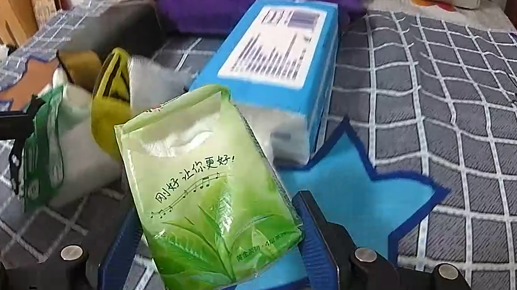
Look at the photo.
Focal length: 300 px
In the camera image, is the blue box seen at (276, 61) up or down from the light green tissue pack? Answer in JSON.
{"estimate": "up"}
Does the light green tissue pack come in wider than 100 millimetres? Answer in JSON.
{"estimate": false}
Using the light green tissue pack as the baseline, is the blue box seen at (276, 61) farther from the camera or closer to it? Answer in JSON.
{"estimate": "farther"}
